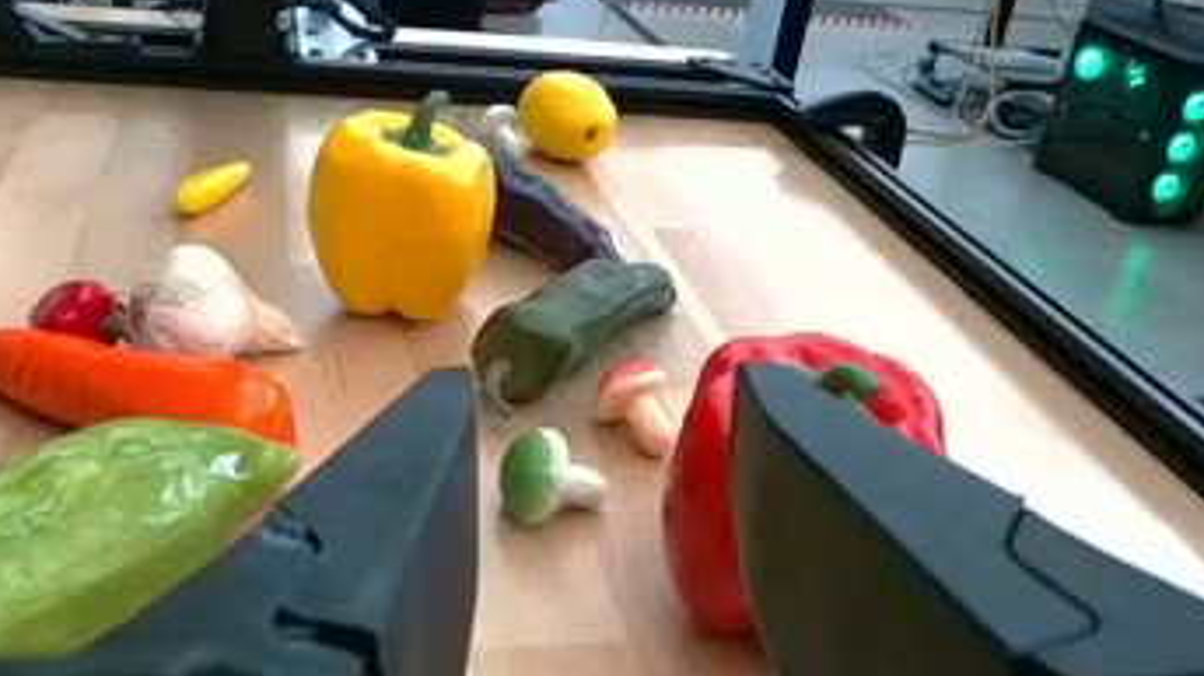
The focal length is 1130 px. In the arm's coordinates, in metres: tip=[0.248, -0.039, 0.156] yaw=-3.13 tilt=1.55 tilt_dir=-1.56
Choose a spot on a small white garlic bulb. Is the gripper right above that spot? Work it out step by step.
Small white garlic bulb: at (197, 299)
Spot straight below the gripper: below the picture
Gap right in the picture ≈ -0.094 m
Gap up in the picture ≈ 0.269 m
Picture right, in the arm's axes = (cos(yaw), sin(yaw)) = (cos(-3.13), sin(-3.13)) = (-1.000, -0.012)
Picture up, in the arm's axes = (-sin(yaw), cos(yaw)) = (0.012, -1.000)
Move = gap right * picture right + gap up * picture up = -0.094 * (-1.000, -0.012) + 0.269 * (0.012, -1.000) = (0.097, -0.268) m
New position = tip + move = (0.248, -0.039) + (0.097, -0.268) = (0.345, -0.307) m
Distance to move = sqrt(0.097^2 + (-0.268)^2) = 0.285 m
Lined up (within 0.02 m)? 0.285 >= 0.02, so no
